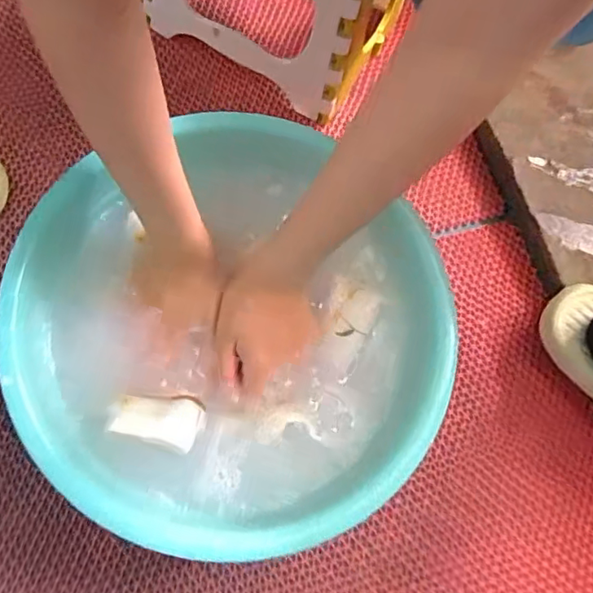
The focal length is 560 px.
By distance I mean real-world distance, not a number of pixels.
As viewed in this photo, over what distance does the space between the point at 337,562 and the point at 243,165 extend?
0.352 m

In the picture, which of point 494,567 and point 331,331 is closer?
point 331,331

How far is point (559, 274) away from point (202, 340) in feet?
1.181

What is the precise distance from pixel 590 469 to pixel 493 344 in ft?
0.458

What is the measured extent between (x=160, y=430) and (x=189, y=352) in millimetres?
65

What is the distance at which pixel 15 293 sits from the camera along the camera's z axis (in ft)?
1.255

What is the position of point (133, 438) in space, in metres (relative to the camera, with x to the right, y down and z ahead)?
(-0.122, 0.105, 0.412)

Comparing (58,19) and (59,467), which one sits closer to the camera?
(58,19)

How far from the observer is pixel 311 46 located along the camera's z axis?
1.779ft

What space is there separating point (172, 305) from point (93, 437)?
115mm

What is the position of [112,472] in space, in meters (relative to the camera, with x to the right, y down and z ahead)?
(-0.131, 0.123, 0.392)

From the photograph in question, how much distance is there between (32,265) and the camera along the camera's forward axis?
39.8 centimetres

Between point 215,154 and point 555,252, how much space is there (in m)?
0.350

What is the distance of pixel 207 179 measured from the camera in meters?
0.482

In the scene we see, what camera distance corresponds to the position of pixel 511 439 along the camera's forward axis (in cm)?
56.5

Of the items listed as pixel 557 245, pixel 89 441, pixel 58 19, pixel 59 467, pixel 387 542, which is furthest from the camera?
pixel 557 245

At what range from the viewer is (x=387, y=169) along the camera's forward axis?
33.7 centimetres

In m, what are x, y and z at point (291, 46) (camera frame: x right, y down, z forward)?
(-0.007, -0.247, 0.545)

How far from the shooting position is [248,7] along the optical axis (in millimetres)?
535

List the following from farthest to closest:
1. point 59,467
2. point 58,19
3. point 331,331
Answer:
1. point 331,331
2. point 59,467
3. point 58,19

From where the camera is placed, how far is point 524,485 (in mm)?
555

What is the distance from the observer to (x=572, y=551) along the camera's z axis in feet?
1.797

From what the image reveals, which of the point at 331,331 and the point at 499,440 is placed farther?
the point at 499,440
